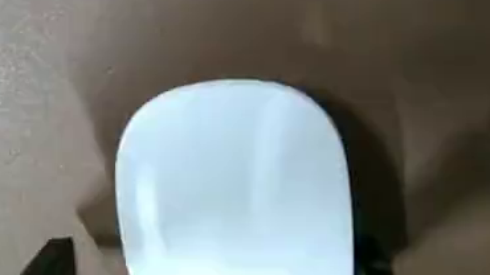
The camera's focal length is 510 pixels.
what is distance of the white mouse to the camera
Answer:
12 centimetres, roughly.
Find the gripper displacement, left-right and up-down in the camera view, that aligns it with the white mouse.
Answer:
1 centimetre to the right and 3 centimetres up, then it's aligned.
